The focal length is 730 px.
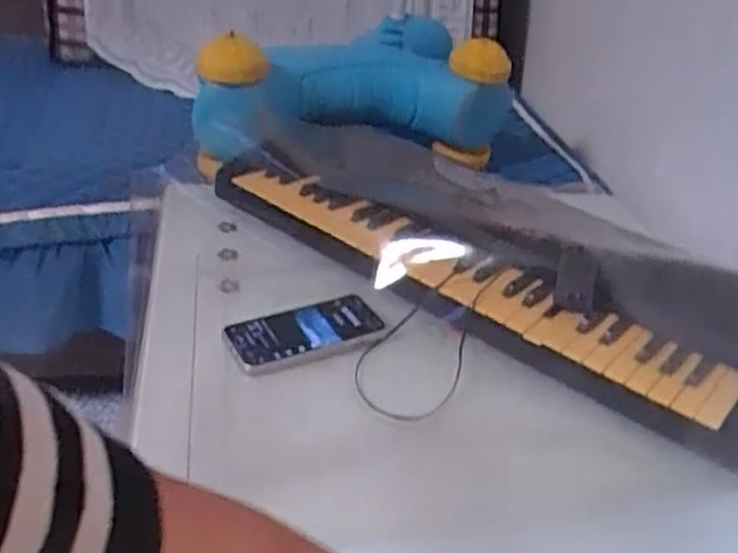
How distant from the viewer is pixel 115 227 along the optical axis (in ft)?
3.498

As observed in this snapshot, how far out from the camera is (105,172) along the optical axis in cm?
113.0

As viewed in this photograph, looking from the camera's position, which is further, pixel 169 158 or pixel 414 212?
pixel 169 158

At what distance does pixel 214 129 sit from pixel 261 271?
0.281 meters

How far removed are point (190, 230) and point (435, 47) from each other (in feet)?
1.843

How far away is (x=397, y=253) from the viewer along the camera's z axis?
873 mm

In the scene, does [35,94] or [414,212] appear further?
[35,94]

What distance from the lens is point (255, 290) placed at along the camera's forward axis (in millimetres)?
870

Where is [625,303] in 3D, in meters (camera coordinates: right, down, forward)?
(0.276, 0.029, 0.777)

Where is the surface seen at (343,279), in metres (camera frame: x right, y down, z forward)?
(-0.030, 0.003, 0.885)

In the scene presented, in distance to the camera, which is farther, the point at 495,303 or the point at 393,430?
the point at 495,303

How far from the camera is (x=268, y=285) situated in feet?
2.889

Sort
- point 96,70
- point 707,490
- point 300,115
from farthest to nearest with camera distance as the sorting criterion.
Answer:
1. point 96,70
2. point 300,115
3. point 707,490

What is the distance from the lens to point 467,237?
0.885 m

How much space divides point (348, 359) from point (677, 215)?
0.581 metres

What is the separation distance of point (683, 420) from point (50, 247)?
0.873 meters

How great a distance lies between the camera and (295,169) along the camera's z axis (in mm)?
1007

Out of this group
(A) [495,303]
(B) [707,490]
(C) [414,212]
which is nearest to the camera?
(B) [707,490]

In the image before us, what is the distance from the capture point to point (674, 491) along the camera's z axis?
1.970ft

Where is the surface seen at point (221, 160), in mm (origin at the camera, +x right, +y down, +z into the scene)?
(-216, -170, 1095)

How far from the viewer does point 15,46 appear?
1.442 meters

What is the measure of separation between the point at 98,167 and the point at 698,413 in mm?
923

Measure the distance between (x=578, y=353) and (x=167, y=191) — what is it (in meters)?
0.617
